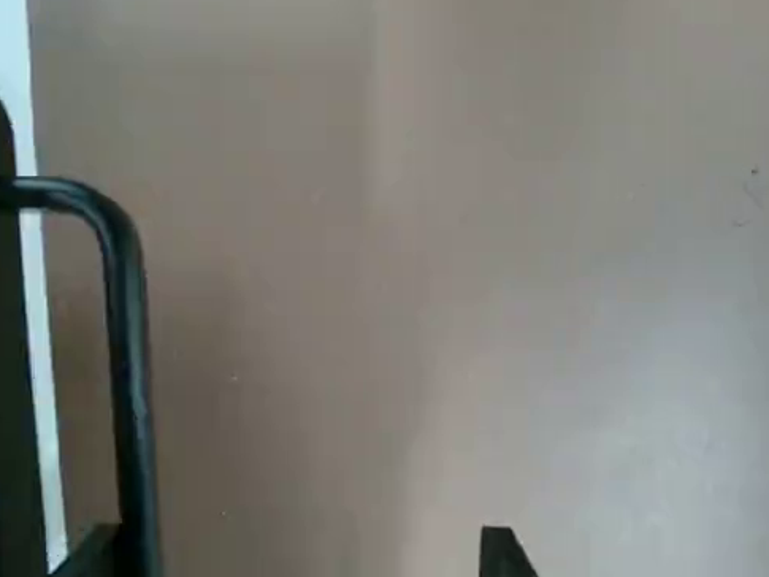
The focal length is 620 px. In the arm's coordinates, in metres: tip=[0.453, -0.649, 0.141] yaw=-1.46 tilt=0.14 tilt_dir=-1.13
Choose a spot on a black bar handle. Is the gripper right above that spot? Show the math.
Black bar handle: pixel (124, 406)
Spot straight below the gripper: (291, 421)
Gap right in the picture ≈ -0.037 m
Gap up in the picture ≈ 0.040 m
Picture right, in the arm's axes = (cos(yaw), sin(yaw)) = (cos(-1.46), sin(-1.46)) = (0.111, -0.994)
Picture up, in the arm's axes = (-sin(yaw), cos(yaw)) = (0.994, 0.111)
Move = gap right · picture right + gap up · picture up = -0.037 · (0.111, -0.994) + 0.040 · (0.994, 0.111) = (0.036, 0.041) m
Goal = tip + move = (0.453, -0.649) + (0.036, 0.041) = (0.489, -0.608) m
Distance to move = √(0.036² + 0.041²) = 0.055 m
Lined up (within 0.02 m)? 0.055 ≥ 0.02, so no
